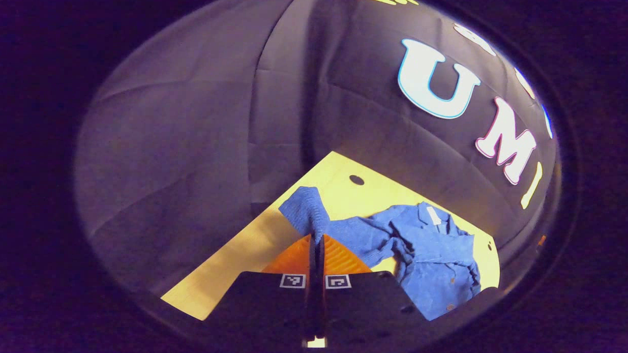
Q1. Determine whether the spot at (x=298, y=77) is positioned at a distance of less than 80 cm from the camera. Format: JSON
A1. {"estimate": true}

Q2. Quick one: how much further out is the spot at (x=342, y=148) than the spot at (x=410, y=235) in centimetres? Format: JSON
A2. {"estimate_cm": 32}

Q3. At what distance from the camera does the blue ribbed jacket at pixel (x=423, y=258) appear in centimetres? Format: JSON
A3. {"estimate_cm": 26}

